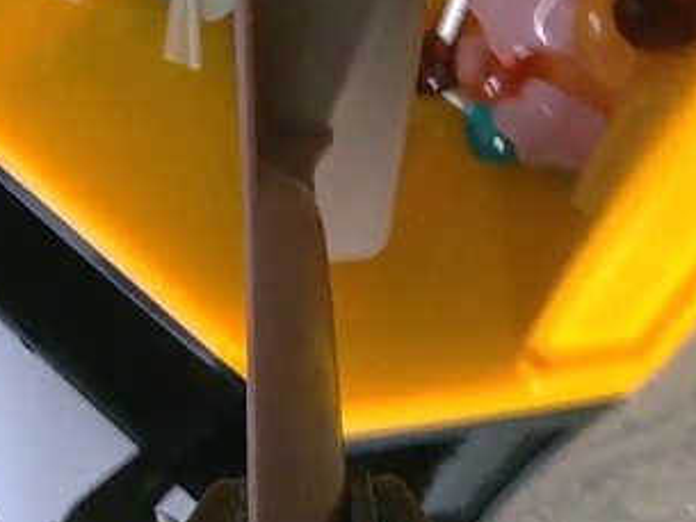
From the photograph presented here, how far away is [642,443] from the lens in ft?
0.802

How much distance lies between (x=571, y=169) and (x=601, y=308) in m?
0.033

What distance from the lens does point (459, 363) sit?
156 mm

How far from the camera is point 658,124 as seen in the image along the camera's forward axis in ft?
0.384

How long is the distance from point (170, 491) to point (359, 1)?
18.8 centimetres

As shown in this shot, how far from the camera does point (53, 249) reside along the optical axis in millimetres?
283

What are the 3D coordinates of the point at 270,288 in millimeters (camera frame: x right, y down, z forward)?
(-8, 3, 95)

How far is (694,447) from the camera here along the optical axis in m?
0.231

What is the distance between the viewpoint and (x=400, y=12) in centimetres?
10.2

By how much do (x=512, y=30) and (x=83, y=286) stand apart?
0.184 metres

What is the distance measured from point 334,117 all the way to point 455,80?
0.230ft

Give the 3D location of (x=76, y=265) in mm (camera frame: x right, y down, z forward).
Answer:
(-90, 1, 292)

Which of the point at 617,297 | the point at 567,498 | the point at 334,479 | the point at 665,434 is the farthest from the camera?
the point at 567,498

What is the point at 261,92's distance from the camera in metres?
0.106

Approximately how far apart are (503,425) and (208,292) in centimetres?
6.9

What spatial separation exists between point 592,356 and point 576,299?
17mm

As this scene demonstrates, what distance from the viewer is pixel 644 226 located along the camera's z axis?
0.127 metres

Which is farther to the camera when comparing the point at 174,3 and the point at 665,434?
the point at 665,434

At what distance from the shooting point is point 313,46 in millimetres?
103

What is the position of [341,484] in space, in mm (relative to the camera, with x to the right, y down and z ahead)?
(-1, 21, 84)

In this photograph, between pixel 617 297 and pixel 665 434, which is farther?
pixel 665 434

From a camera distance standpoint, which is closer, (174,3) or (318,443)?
(318,443)

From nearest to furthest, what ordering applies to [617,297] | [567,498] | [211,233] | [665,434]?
[617,297]
[211,233]
[665,434]
[567,498]
